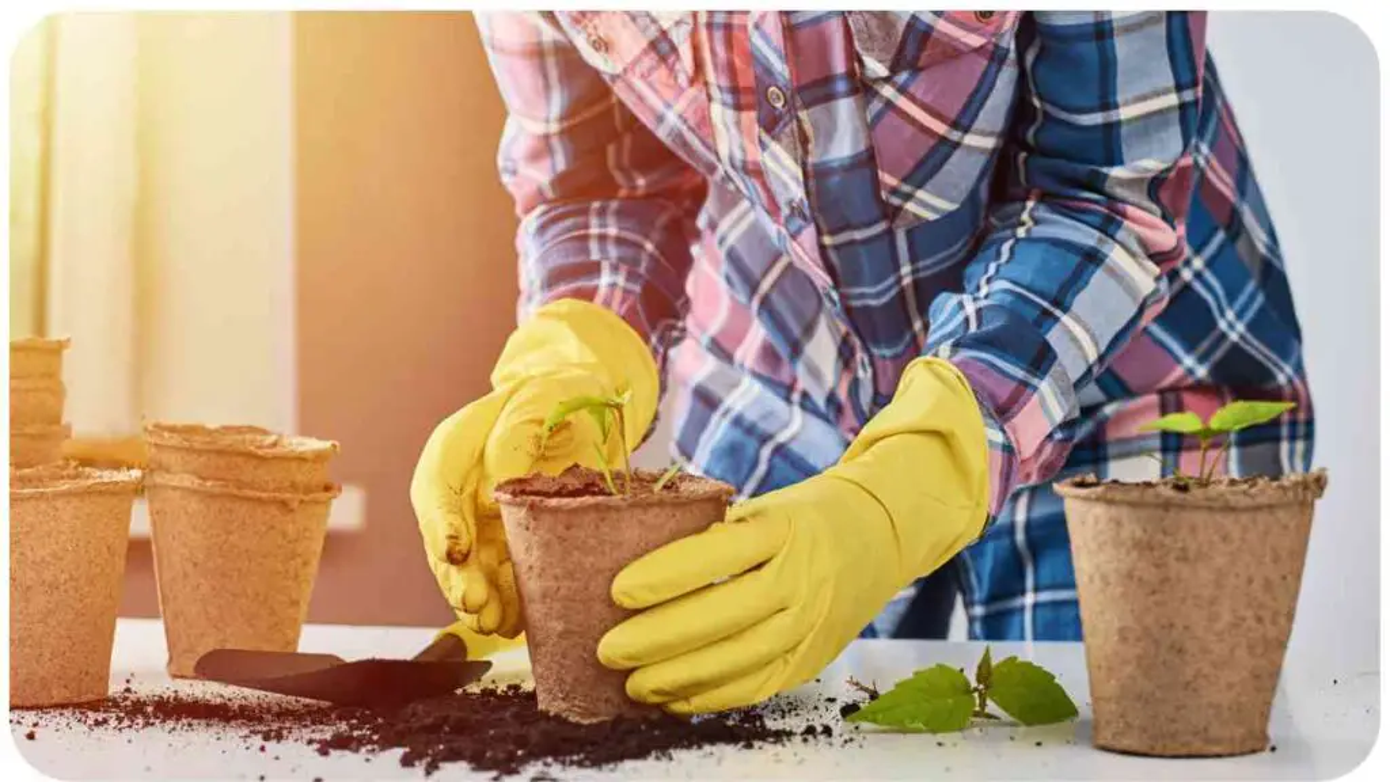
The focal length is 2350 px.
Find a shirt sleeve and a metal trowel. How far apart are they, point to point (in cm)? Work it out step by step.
Shirt sleeve: at (1074, 226), depth ≈ 137.1 cm
Metal trowel: at (349, 675), depth ≈ 119.1 cm
Offset across the image ≈ 46.2 cm
Depth offset = 137.1 − 119.1 = 18.0 cm
Straight-line distance = √(offset across the image² + depth offset²) = √(46.2² + 18.0²) = 49.6 cm
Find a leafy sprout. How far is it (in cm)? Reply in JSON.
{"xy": [967, 701], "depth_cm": 113.3}
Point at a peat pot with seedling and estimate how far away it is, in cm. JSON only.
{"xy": [1191, 595], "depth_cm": 108.2}
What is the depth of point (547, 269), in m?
1.547
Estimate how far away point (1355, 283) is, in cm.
141.4
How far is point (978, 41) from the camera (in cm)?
136.9
